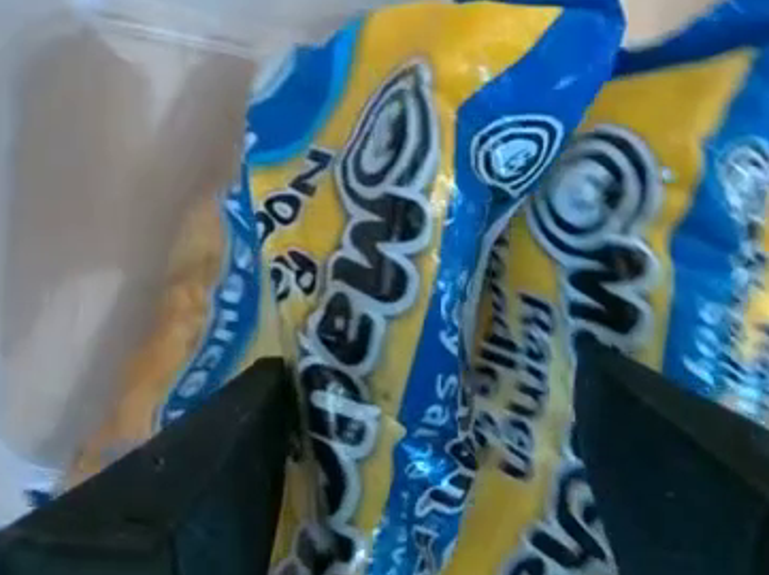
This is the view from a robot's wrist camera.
Camera distance of the yellow-and-blue Maruchan packet at (444, 214)? No need to be exact.

0.09 m.

Vertical offset of the yellow-and-blue Maruchan packet at (444, 214) w.r.t. gripper axis, tool frame. No need to be exact.

0.03 m up.

